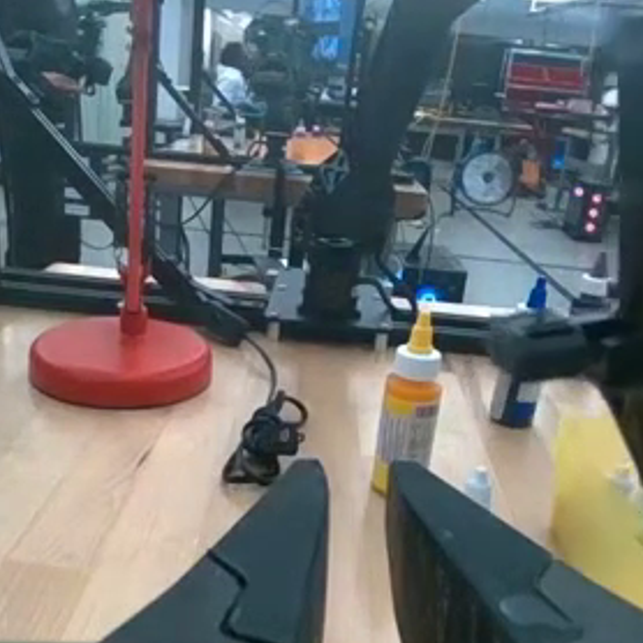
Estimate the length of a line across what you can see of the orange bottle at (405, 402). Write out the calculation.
Actual size ≈ 3.3 cm
Edge pixels: (384, 399), (438, 407)
Size in the image = √((438 - 384)² + (407 - 399)²) = 55 px
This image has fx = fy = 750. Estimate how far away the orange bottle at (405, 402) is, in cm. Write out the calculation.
Distance from the camera = focal length × actual size / size in the image = 750 × 3.3 / 55 = 45.0 cm
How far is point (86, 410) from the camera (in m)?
0.57
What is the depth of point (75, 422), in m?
0.56
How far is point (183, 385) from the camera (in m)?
0.60
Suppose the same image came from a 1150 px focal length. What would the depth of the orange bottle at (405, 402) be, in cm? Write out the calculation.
Distance from the camera = focal length × actual size / size in the image = 1150 × 3.3 / 55 = 69.0 cm
